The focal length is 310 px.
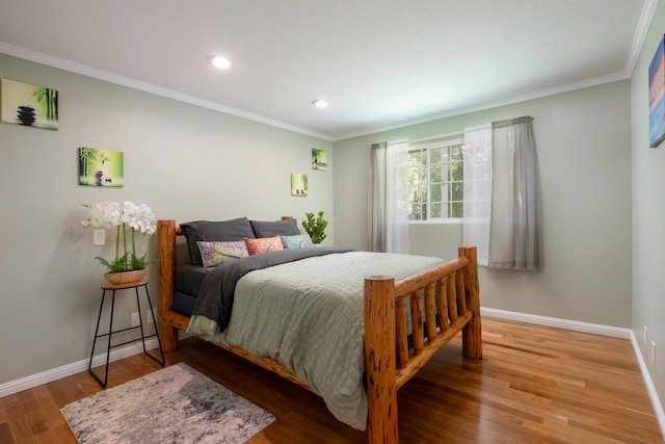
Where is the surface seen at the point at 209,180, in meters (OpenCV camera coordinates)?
(-1.31, -0.44, 3.25)

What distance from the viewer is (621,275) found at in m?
2.76

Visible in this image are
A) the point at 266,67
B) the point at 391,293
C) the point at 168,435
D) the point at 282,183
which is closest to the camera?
the point at 391,293

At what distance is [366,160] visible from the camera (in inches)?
175

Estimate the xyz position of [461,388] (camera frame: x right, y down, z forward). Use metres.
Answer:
(0.86, 1.11, 2.04)

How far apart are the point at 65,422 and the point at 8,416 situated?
0.41 m

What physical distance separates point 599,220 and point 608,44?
150cm

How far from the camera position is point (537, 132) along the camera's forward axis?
3125mm

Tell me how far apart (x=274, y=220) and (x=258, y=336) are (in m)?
2.21

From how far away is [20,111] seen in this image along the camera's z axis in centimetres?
214

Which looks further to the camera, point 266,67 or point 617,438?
point 266,67

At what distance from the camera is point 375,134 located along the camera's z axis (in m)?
4.36

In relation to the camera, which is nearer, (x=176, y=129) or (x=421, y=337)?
(x=421, y=337)

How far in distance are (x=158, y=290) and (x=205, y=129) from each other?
5.51ft

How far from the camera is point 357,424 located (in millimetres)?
1367

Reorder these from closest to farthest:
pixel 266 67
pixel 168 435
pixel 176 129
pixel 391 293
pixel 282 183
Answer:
pixel 391 293 < pixel 168 435 < pixel 266 67 < pixel 176 129 < pixel 282 183

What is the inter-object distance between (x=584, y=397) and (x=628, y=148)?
2184mm

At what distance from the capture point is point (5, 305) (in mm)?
2084

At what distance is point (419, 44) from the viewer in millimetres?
2182

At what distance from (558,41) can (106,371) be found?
3982 millimetres

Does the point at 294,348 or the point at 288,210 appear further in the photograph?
the point at 288,210

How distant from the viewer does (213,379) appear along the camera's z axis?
2.22 m

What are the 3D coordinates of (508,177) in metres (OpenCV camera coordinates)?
(1.87, -0.47, 3.24)
